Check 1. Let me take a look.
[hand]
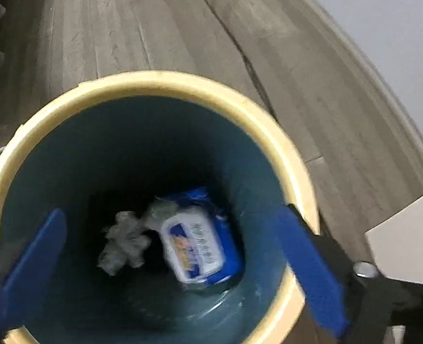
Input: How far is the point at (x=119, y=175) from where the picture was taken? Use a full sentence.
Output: The camera sees the point at (x=119, y=175) at a depth of 33.0 centimetres.
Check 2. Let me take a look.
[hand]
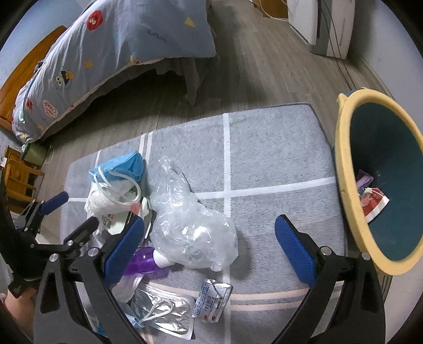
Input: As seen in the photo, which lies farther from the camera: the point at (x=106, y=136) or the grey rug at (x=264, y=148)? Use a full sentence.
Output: For the point at (x=106, y=136) versus the grey rug at (x=264, y=148), the deeper object is the point at (x=106, y=136).
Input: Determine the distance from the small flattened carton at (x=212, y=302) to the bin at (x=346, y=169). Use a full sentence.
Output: The small flattened carton at (x=212, y=302) and the bin at (x=346, y=169) are 19.2 centimetres apart.
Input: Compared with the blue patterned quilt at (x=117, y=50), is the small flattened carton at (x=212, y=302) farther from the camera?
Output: no
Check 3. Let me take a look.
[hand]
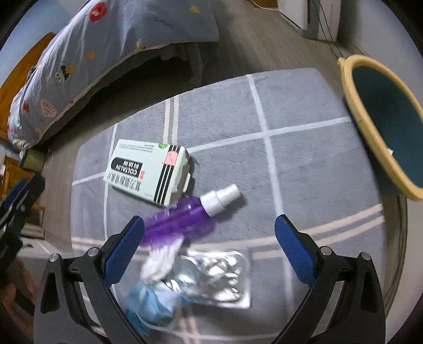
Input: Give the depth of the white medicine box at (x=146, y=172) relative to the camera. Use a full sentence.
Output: The white medicine box at (x=146, y=172) is at a depth of 18.9 centimetres.
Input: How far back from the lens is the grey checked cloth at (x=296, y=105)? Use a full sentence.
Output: The depth at the grey checked cloth at (x=296, y=105) is 17.5 centimetres.
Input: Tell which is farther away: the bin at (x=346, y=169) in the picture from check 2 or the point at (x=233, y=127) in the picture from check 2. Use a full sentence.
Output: Between the bin at (x=346, y=169) in the picture from check 2 and the point at (x=233, y=127) in the picture from check 2, the more distant from the lens is the point at (x=233, y=127) in the picture from check 2.
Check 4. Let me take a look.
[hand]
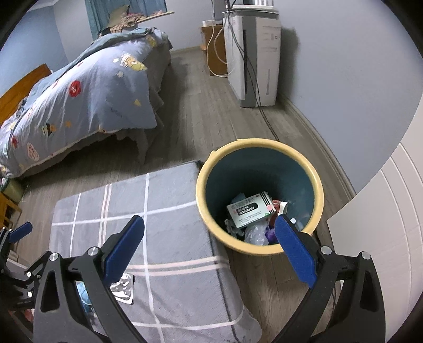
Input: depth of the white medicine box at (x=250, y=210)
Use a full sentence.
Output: The camera is separated from the white medicine box at (x=250, y=210) by 42.7 centimetres.
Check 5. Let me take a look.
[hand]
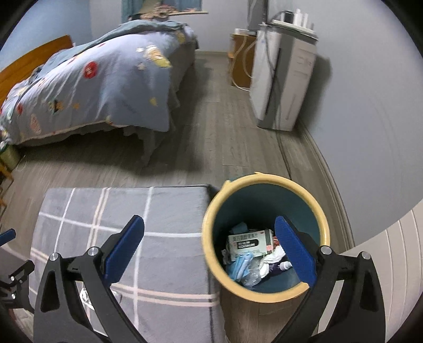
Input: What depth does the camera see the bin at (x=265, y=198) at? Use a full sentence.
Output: From the lens, the bin at (x=265, y=198) is about 37.0 centimetres away.
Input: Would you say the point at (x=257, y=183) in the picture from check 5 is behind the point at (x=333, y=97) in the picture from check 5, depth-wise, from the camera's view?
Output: no
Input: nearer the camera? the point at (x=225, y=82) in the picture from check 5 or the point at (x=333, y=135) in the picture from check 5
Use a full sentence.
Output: Comparing how far the point at (x=225, y=82) in the picture from check 5 and the point at (x=333, y=135) in the picture from check 5 are from the camera, the nearer is the point at (x=333, y=135) in the picture from check 5.
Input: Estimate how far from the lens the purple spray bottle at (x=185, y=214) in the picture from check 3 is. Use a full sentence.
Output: The range from the camera to the purple spray bottle at (x=185, y=214) in the picture from check 3 is 15.6 centimetres.
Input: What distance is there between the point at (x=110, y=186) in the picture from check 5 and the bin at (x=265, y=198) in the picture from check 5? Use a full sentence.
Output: The point at (x=110, y=186) in the picture from check 5 and the bin at (x=265, y=198) in the picture from check 5 are 62.5 centimetres apart.
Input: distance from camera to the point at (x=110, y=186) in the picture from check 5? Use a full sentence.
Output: Measured from the camera, the point at (x=110, y=186) in the picture from check 5 is 62.3 centimetres away.
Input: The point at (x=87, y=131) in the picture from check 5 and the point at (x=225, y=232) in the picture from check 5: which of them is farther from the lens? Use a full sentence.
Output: Of the point at (x=87, y=131) in the picture from check 5 and the point at (x=225, y=232) in the picture from check 5, the more distant from the viewpoint is the point at (x=87, y=131) in the picture from check 5.
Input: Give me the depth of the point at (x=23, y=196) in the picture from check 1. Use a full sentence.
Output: The distance between the lens and the point at (x=23, y=196) in the picture from check 1 is 22.9 centimetres.
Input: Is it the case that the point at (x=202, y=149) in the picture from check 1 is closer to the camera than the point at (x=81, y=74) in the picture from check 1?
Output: yes
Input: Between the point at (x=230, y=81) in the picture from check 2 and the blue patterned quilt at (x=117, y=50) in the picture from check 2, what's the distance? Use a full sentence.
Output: Measured point to point, the point at (x=230, y=81) in the picture from check 2 and the blue patterned quilt at (x=117, y=50) in the picture from check 2 are 43.1 centimetres apart.
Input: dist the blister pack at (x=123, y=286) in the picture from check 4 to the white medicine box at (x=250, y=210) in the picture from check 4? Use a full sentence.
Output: The vector from the blister pack at (x=123, y=286) in the picture from check 4 to the white medicine box at (x=250, y=210) in the picture from check 4 has a length of 36.6 centimetres.
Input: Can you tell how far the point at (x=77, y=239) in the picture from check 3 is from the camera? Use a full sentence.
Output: The image puts the point at (x=77, y=239) in the picture from check 3 at a depth of 22.0 centimetres.
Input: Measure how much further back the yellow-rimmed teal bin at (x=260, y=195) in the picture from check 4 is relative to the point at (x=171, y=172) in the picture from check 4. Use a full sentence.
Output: The yellow-rimmed teal bin at (x=260, y=195) in the picture from check 4 is farther from the camera than the point at (x=171, y=172) in the picture from check 4 by 6.8 centimetres.
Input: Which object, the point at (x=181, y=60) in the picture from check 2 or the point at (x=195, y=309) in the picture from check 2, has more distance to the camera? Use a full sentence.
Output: Of the two, the point at (x=181, y=60) in the picture from check 2 and the point at (x=195, y=309) in the picture from check 2, the farther is the point at (x=181, y=60) in the picture from check 2.
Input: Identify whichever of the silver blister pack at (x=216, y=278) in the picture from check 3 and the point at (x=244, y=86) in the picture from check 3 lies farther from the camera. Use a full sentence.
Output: From the camera's viewpoint, the farther of the silver blister pack at (x=216, y=278) in the picture from check 3 and the point at (x=244, y=86) in the picture from check 3 is the point at (x=244, y=86) in the picture from check 3.
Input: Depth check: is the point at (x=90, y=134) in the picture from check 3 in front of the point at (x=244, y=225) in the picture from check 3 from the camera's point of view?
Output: no
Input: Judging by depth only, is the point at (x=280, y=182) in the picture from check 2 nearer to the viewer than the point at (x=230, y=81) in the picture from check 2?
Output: yes
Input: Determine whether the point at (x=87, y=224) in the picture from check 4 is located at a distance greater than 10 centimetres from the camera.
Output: yes
